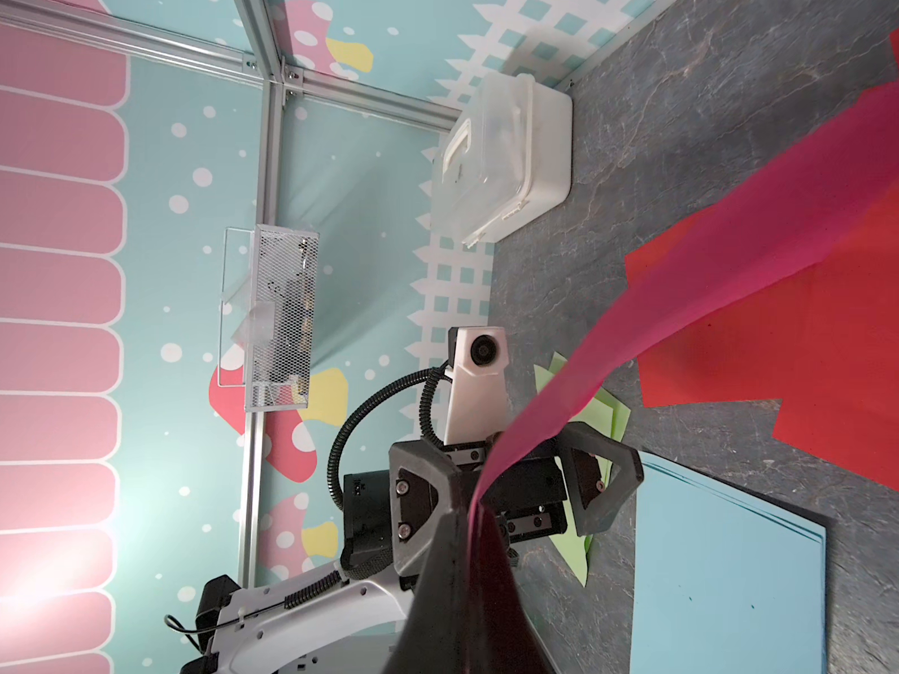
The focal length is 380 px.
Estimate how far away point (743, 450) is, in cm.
28.2
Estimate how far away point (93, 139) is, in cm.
57.6
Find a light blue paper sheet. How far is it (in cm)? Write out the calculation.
Location: (727, 615)
Edge pixels: (636, 564), (824, 572)
Size in pixels = sqrt((824 - 636)^2 + (572 - 564)^2) = 188 px
Actual size: about 15.4 cm
Depth = focal length * actual size / size in pixels = 380 * 15.4 / 188 = 31.1 cm
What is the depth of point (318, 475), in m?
0.73
